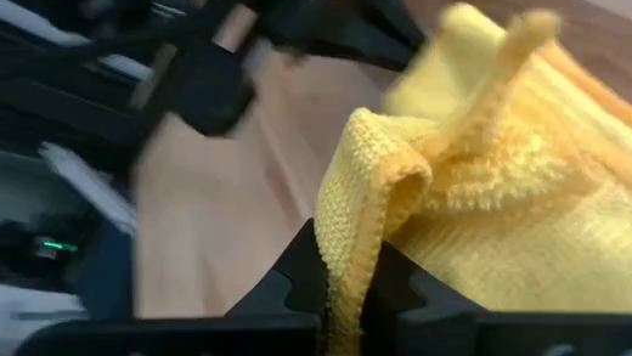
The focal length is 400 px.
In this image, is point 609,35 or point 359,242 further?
point 609,35

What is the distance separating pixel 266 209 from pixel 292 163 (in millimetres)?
38

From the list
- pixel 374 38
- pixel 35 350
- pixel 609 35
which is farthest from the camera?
pixel 374 38

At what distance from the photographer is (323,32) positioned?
18.8 cm

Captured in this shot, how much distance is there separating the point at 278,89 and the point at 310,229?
243 mm

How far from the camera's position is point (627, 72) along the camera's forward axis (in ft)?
0.482

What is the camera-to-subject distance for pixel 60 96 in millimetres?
474

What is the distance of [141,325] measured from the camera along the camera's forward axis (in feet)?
0.113

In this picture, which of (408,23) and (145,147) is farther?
(145,147)

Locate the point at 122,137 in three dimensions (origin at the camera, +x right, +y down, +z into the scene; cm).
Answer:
(-26.2, -5.4, 51.9)

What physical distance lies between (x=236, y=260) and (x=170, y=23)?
311mm

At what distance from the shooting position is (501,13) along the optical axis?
192 millimetres

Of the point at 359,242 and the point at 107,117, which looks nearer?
the point at 359,242

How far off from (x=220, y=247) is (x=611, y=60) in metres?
0.266

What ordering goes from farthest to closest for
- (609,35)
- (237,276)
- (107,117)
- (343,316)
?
(107,117)
(237,276)
(609,35)
(343,316)

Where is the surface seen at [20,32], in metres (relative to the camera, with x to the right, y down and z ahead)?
(-2.177, -1.072, 2.750)

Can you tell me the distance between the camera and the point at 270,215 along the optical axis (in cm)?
27.7

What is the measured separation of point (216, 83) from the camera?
18.4 centimetres

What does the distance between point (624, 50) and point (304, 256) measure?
0.150 m

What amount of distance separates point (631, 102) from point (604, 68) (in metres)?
0.018

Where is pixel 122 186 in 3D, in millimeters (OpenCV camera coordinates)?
(-264, 12, 523)

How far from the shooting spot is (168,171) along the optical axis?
442 millimetres

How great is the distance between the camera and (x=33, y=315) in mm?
1393
